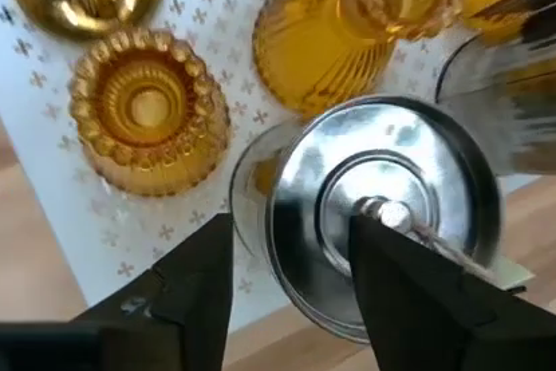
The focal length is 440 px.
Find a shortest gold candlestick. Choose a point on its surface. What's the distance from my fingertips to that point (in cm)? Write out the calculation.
Where the fingertips would meet: pixel (292, 241), depth ~ 11.0 cm
Shortest gold candlestick: pixel (149, 109), depth ~ 16.7 cm
Forward = object depth - fingertip depth = 16.7 - 11.0 = 5.7 cm
Right of the fingertips ~ -5.0 cm
Down from the fingertips ~ -4.1 cm
Total distance = sqrt(forward**2 + right**2 + down**2) = sqrt(5.7**2 + (-5.0)**2 + (-4.1)**2) = 8.6 cm
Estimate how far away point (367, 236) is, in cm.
9.1
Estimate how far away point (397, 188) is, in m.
0.14
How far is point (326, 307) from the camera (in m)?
0.13
